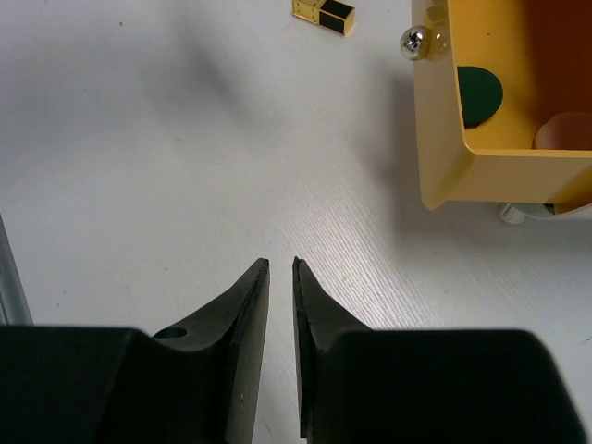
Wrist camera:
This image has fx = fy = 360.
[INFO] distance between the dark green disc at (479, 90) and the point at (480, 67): 33mm.
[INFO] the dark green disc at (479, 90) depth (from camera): 271mm.
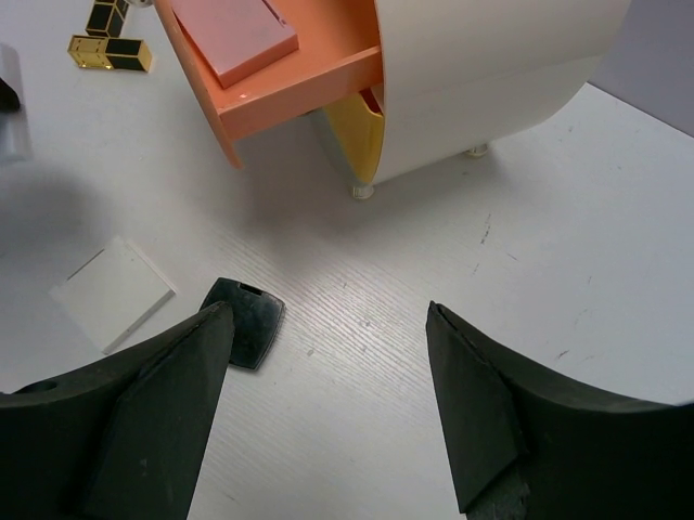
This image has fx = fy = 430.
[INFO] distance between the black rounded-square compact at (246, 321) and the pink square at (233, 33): 216mm.
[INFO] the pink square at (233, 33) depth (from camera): 239mm.
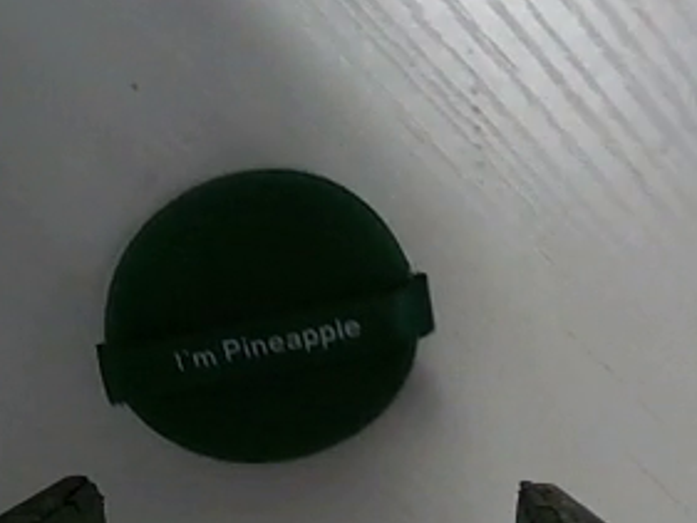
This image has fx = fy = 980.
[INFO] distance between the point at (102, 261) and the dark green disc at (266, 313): 28mm.
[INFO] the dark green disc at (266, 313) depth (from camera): 155mm.
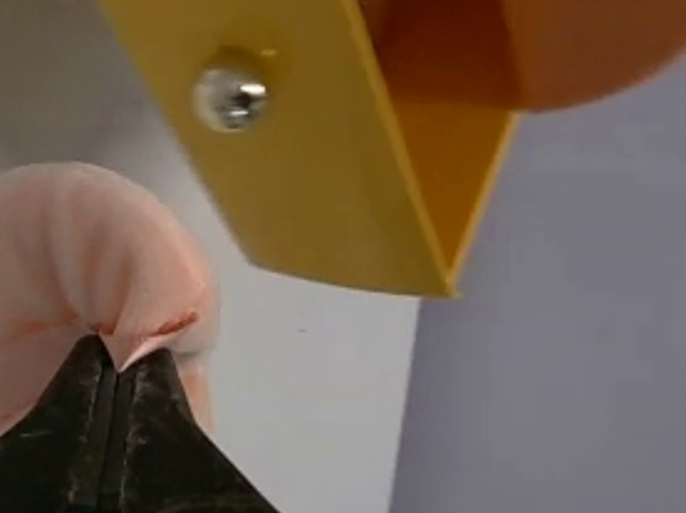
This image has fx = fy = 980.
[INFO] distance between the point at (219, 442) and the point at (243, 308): 78mm.
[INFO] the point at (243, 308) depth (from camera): 558mm.
